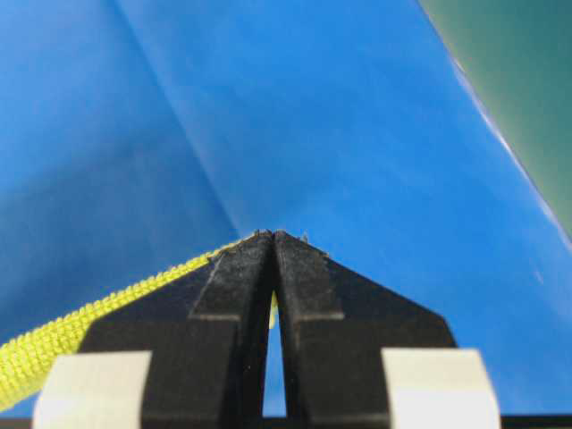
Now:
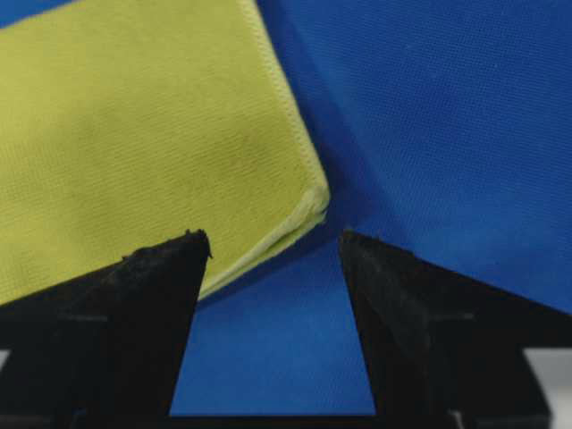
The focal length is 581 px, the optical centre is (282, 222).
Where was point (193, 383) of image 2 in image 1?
out of view
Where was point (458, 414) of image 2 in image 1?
on the gripper
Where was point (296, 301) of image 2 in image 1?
out of view
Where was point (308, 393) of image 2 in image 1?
out of view
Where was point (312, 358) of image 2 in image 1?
out of view
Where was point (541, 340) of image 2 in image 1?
on the gripper
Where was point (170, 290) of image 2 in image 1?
on the gripper
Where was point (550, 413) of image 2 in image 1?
on the gripper
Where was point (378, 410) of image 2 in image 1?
on the gripper
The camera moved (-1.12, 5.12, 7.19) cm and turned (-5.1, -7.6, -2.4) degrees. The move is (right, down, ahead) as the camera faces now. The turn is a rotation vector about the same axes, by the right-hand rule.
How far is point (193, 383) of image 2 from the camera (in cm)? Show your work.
Same point in image 1: out of view, so can't triangulate
Depth by eye ≈ 23.2 cm
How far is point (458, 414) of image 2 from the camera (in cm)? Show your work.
Same point in image 1: it moves with the camera, so can't triangulate
Depth by eye ≈ 8.1 cm
